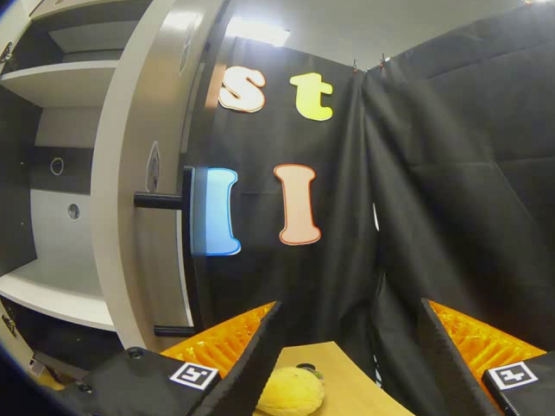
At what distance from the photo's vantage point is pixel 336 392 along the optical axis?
0.57 metres

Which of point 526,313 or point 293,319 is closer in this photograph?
point 526,313

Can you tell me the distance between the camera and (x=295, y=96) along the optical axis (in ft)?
3.41

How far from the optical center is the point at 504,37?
1.480 feet

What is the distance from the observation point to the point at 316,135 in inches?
40.91

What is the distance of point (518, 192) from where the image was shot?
0.46m

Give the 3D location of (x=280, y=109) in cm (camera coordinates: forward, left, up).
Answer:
(99.9, 0.2, 42.5)

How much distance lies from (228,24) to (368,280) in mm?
977

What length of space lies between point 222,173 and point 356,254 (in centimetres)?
56.5

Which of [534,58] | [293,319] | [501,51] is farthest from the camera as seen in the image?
[293,319]

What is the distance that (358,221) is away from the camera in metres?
0.99

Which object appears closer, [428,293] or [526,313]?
[526,313]

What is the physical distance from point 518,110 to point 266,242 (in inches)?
33.87

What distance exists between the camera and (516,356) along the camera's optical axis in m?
0.06

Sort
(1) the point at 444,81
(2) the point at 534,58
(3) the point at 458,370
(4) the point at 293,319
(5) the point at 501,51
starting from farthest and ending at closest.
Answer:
(4) the point at 293,319
(1) the point at 444,81
(5) the point at 501,51
(2) the point at 534,58
(3) the point at 458,370

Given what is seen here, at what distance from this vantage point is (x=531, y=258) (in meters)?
0.41

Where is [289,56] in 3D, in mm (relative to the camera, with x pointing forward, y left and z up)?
(1102, -11, 785)

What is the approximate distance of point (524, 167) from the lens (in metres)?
0.44

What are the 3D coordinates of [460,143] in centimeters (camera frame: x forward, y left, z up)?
(63.1, -50.8, 20.6)

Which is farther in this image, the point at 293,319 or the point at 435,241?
the point at 293,319

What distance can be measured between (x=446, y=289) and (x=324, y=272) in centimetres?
43.5

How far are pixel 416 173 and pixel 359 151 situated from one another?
32.1 centimetres

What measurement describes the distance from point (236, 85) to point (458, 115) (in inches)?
30.97
